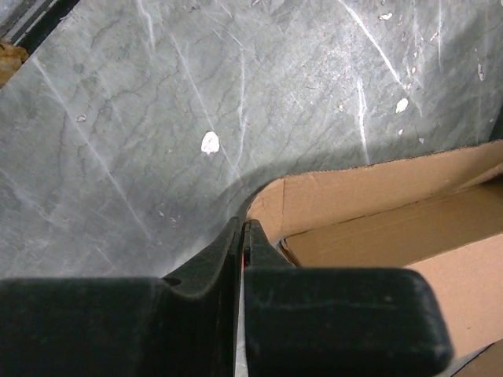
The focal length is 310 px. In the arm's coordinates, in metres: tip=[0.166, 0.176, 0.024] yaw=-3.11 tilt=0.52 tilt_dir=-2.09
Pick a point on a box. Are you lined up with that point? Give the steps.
Box: pixel (425, 214)
Where the gripper would land: (241, 203)
Gap right in the picture: about 0.108 m
Gap up in the picture: about -0.013 m
Picture right, in the arm's axes = (cos(yaw), sin(yaw)) = (cos(-3.11), sin(-3.11)) = (-1.000, -0.032)
Picture up, in the arm's axes = (-sin(yaw), cos(yaw)) = (0.032, -1.000)
Move = gap right * picture right + gap up * picture up = 0.108 * (-1.000, -0.032) + (-0.013) * (0.032, -1.000) = (-0.108, 0.010) m
Goal = tip + move = (0.166, 0.176) + (-0.108, 0.010) = (0.058, 0.186) m
Length of the move = sqrt((-0.108)^2 + 0.010^2) = 0.108 m
Lined up (within 0.02 m)? 0.108 >= 0.02, so no
